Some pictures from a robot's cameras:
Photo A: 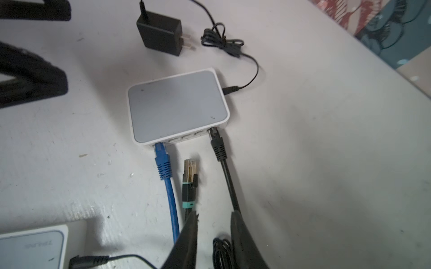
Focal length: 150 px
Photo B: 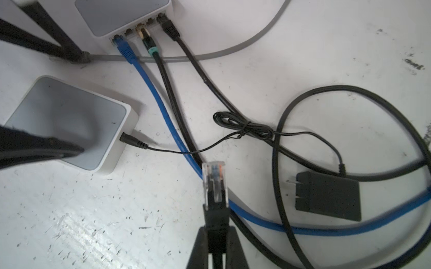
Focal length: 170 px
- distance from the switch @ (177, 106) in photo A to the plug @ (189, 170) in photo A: 2.6 in
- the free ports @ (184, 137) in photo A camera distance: 6.5 in
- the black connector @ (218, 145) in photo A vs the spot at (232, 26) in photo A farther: the spot at (232, 26) in photo A
